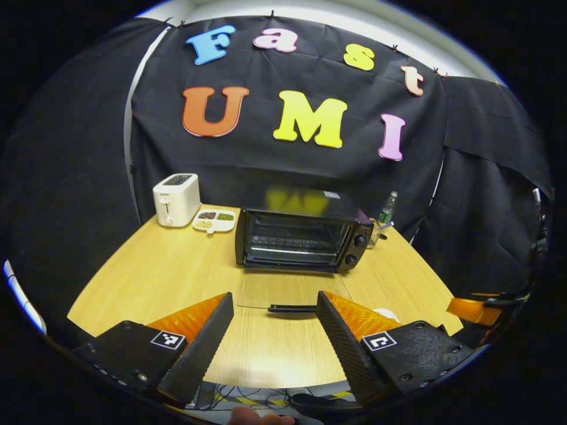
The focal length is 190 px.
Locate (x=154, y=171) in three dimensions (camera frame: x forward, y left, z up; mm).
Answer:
(722, 607, 226)

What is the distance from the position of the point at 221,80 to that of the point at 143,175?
1.997ft

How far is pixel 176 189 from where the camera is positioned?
50.6 cm

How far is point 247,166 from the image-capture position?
0.783 m

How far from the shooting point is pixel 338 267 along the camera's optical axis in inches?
18.27

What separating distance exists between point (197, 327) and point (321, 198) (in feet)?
1.576

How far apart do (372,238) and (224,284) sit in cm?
51.7

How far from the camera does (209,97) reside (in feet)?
2.047

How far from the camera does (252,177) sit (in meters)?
0.807

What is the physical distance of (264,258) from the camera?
45.2 cm

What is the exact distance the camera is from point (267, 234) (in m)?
0.536

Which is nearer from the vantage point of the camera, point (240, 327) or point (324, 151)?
point (240, 327)

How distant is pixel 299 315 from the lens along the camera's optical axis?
344mm

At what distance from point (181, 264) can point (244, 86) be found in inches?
31.43

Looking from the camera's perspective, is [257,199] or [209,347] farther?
[257,199]

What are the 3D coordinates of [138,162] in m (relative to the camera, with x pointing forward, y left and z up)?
(0.663, 0.677, 0.277)

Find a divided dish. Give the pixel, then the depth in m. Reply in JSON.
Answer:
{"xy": [214, 221], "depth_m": 0.612}

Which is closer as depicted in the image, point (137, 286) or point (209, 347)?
point (209, 347)
